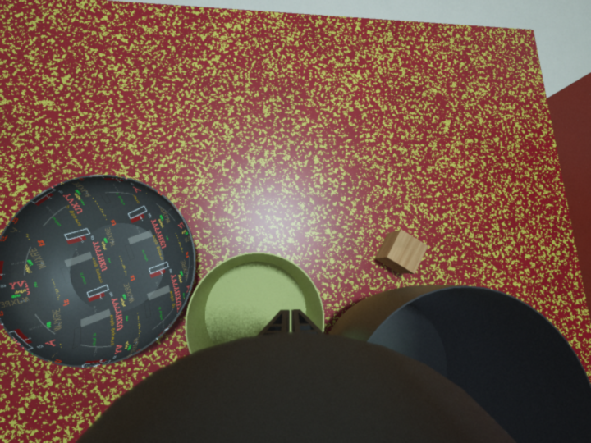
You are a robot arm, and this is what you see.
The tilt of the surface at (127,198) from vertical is 51°.
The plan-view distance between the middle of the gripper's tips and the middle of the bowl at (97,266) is 0.165 m.
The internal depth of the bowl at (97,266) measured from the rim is 0.042 m.
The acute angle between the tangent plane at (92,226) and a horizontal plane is 26°.
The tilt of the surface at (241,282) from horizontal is 0°.
